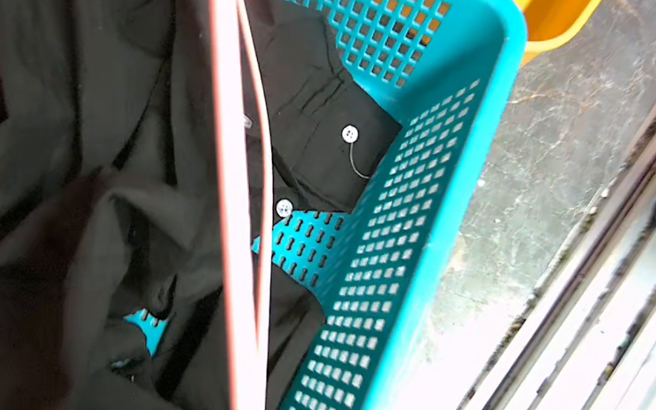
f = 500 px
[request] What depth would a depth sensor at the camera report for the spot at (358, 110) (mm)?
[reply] Somewhere near 397 mm.
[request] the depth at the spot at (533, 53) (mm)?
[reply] The spot at (533, 53) sits about 390 mm away.
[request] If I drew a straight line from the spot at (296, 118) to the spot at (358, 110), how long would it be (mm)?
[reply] Estimated: 51 mm.
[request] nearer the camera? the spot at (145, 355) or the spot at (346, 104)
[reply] The spot at (145, 355) is in front.
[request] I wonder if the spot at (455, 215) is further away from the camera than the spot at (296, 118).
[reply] No.
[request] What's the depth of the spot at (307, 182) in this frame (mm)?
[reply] The depth is 366 mm.
